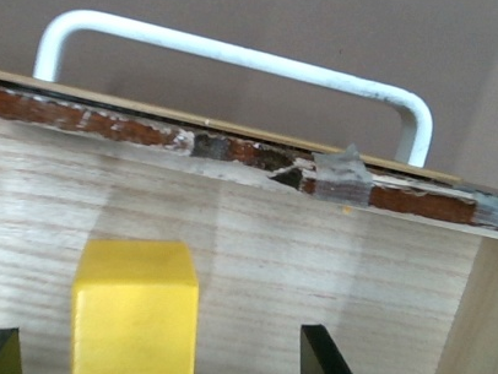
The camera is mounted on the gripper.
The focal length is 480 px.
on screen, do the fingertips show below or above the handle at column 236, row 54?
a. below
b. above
a

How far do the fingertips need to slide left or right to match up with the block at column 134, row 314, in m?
0.011 m to the left

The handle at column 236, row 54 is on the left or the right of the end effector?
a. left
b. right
b

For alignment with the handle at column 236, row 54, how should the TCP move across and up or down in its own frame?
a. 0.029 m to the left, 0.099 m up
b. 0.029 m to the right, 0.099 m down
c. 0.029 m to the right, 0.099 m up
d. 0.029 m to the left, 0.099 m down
c

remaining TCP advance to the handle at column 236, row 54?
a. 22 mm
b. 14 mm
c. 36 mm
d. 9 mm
c

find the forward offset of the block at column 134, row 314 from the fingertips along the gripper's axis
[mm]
16 mm

